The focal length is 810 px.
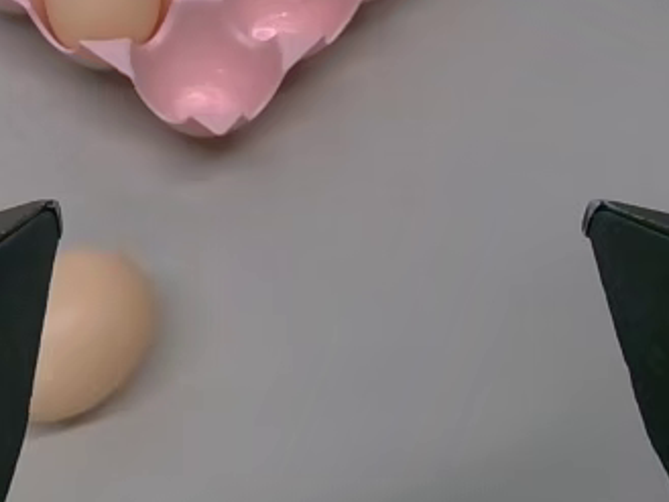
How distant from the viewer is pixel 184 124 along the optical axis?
0.241 m

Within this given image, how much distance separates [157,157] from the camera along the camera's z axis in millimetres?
250

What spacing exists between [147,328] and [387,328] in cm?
6.7

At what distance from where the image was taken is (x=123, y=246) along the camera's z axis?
0.744 feet

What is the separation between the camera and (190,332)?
0.216 metres

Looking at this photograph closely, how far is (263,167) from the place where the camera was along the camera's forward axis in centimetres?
25.7

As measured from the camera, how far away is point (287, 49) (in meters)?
0.254

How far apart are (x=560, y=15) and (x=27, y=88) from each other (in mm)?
216

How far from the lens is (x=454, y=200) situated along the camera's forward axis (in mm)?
264

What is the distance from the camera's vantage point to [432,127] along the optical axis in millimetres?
283

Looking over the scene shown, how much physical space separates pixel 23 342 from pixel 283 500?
0.123 m

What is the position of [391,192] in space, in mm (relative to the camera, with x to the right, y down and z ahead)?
(18, -19, 261)

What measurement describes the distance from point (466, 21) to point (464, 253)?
4.66 inches

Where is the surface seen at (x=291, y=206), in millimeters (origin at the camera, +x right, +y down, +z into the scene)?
(-13, -14, 249)

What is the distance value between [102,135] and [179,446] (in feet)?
0.348

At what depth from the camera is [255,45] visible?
257 mm

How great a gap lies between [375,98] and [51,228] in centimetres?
20.1

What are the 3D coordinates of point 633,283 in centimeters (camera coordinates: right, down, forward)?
(3.5, 0.4, 9.8)
